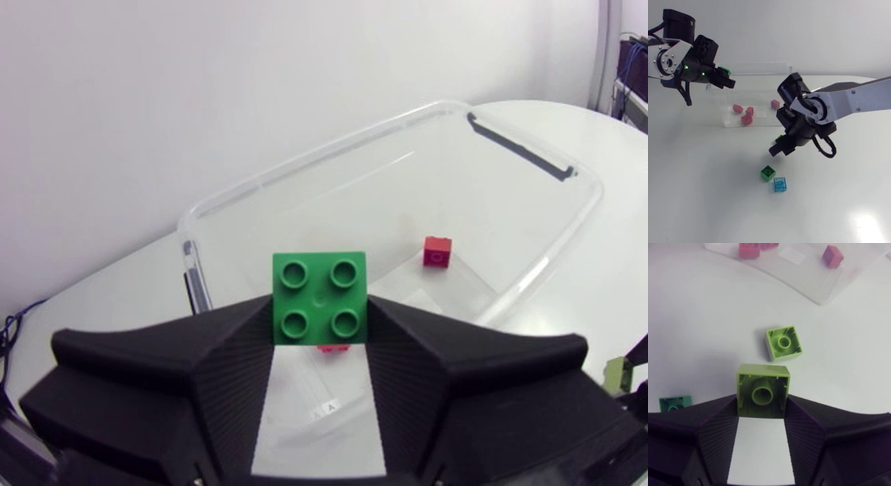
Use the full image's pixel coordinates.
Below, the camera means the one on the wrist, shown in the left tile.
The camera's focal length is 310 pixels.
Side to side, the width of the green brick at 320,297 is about 1.2 inches.
